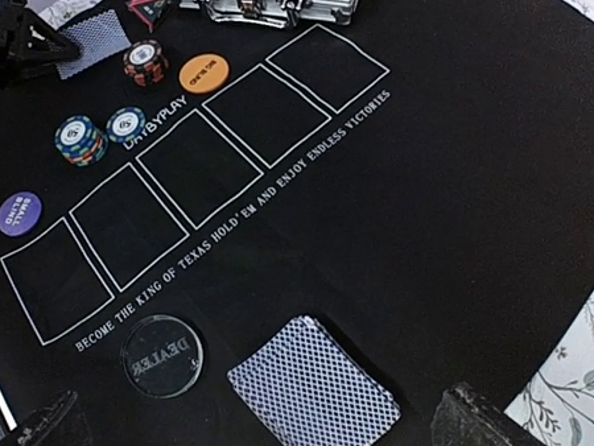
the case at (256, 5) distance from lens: 40.8 cm
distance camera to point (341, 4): 38.5 cm
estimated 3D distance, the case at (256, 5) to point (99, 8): 21.6 cm
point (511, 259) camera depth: 31.4 cm
